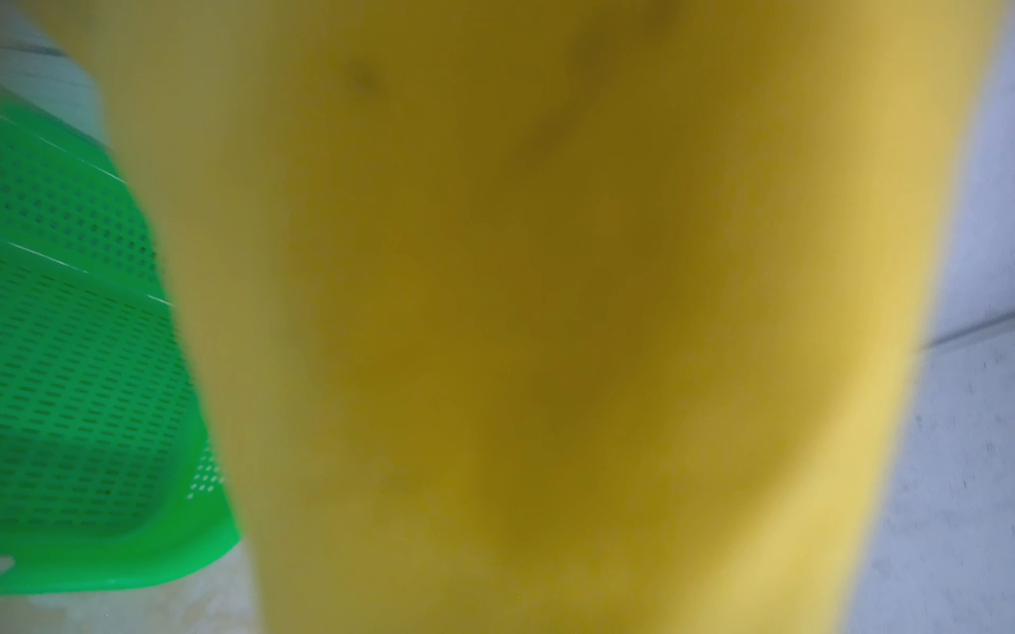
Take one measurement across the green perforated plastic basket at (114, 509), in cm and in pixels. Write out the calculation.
Physical size ≈ 28.7 cm
Opposite edges: (118, 178), (118, 588)
Apparent size = 588 - 178 = 410 px
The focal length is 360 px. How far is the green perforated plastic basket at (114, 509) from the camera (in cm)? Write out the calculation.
Depth = focal length · physical size / apparent size = 360 · 28.7 / 410 = 25.2 cm
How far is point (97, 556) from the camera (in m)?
0.216
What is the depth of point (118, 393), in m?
0.287
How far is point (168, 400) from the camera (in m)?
0.307
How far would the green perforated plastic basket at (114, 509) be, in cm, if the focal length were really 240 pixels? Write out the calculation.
Depth = focal length · physical size / apparent size = 240 · 28.7 / 410 = 16.8 cm
